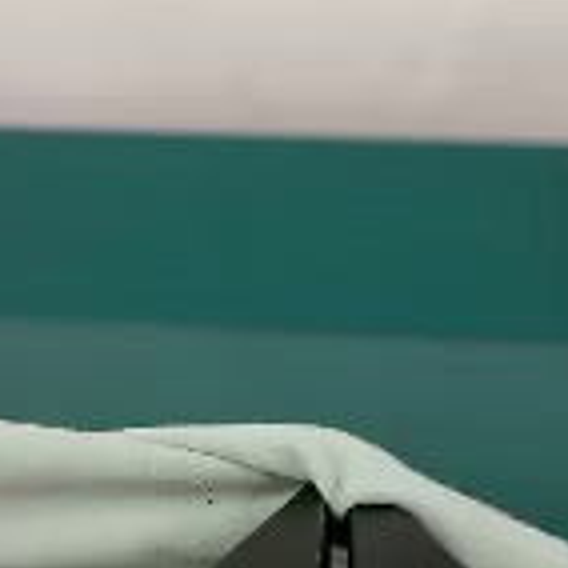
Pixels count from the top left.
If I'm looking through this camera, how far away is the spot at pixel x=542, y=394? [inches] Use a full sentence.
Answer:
In camera coordinates, the spot at pixel x=542, y=394 has a depth of 20.2 in.
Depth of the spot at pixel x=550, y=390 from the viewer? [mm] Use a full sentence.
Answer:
The spot at pixel x=550, y=390 sits 515 mm from the camera.
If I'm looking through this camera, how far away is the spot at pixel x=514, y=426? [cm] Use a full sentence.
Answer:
Looking through the camera, the spot at pixel x=514, y=426 is about 49.7 cm away.
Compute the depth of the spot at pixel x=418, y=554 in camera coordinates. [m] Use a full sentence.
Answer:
The spot at pixel x=418, y=554 is at a depth of 0.131 m.
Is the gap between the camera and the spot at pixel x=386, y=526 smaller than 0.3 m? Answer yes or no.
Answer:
yes
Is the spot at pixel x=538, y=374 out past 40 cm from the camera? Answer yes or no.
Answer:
yes
